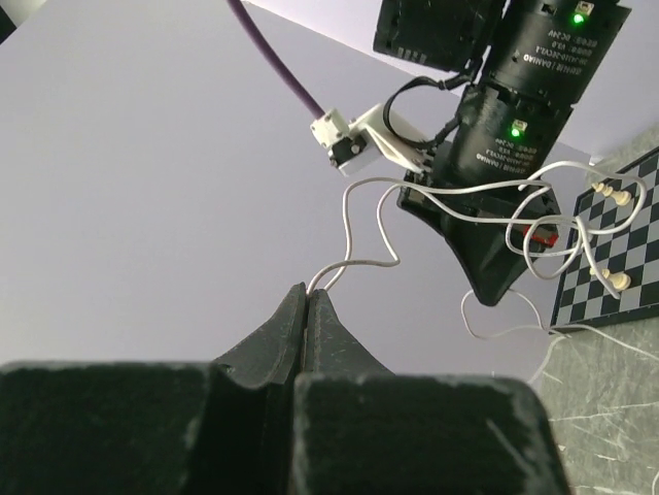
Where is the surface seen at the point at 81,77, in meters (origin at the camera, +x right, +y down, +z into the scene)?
(-0.507, -0.354, 0.821)

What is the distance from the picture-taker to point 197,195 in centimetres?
77.3

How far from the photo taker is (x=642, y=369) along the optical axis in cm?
54.4

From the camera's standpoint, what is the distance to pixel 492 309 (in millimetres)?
776

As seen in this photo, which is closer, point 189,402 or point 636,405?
point 189,402

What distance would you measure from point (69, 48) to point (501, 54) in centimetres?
94.5

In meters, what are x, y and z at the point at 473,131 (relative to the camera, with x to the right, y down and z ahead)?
(0.087, -0.071, 0.240)

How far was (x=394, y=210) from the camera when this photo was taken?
0.817 meters

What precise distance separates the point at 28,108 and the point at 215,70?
375mm

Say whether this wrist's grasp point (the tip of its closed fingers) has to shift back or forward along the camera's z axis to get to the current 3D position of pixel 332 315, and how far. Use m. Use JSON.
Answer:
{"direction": "back", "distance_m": 0.033}

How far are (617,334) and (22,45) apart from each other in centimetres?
123.2

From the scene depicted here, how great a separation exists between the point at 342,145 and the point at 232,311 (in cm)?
51.5

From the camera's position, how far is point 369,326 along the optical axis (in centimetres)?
74.5

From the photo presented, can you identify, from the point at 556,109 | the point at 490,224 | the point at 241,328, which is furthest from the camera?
the point at 241,328

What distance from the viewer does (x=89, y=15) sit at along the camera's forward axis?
866mm

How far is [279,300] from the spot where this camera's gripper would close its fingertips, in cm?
59.3

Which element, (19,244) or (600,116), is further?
(600,116)

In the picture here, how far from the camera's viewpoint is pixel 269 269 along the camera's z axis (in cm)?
74.6

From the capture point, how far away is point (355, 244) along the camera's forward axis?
788 millimetres

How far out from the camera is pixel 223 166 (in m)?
0.795

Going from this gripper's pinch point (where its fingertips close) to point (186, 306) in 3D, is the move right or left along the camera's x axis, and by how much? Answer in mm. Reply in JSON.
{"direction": "left", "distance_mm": 244}

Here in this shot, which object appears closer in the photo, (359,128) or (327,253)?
(359,128)

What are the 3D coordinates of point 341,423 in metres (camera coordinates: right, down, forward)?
(0.001, 0.014, 0.031)

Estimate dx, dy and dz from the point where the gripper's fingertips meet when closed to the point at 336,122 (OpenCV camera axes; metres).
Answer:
(0.011, -0.101, 0.112)

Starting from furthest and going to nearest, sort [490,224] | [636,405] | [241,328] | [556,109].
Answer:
[241,328] → [636,405] → [490,224] → [556,109]

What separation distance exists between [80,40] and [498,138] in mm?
955

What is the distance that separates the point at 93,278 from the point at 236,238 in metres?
0.260
